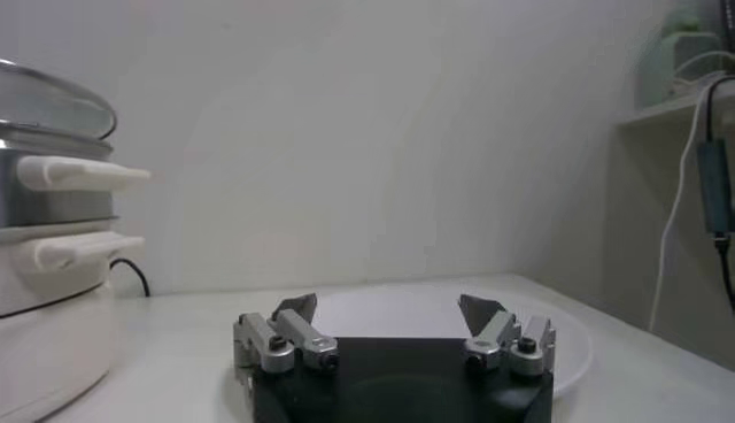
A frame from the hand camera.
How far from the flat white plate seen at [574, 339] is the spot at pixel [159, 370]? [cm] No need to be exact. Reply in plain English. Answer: The vector from the spot at pixel [159, 370] to the flat white plate seen at [574, 339] has a length of 40 cm.
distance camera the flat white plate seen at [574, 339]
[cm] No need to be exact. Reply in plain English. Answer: The flat white plate seen at [574, 339] has a depth from the camera of 34 cm.
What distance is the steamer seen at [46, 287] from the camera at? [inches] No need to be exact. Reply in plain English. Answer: Along the camera's viewing axis, the steamer seen at [46, 287] is 11 in out.
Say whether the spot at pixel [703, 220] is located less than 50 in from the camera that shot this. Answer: Yes.
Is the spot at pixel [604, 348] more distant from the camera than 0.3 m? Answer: Yes.
